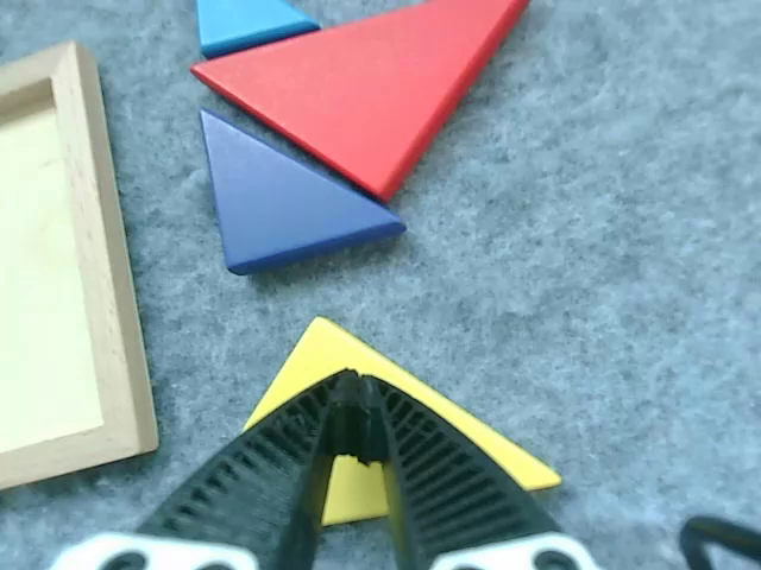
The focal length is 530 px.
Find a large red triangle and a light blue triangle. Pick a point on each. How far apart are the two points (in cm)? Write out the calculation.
Large red triangle: pixel (375, 80), depth ≈ 13.6 cm
Light blue triangle: pixel (246, 20), depth ≈ 14.7 cm
Difference in the image plane ≈ 4.1 cm
Depth difference = 14.7 - 13.6 = 1.1 cm
Total distance = √(difference in the image plane² + depth difference²) = √(4.1² + 1.1²) = 4.2 cm
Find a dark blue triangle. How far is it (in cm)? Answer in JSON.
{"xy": [281, 198], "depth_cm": 13.7}
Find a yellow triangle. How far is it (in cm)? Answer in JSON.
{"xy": [324, 352], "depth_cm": 13.1}
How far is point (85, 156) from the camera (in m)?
0.148
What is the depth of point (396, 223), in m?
0.132
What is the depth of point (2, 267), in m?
0.154
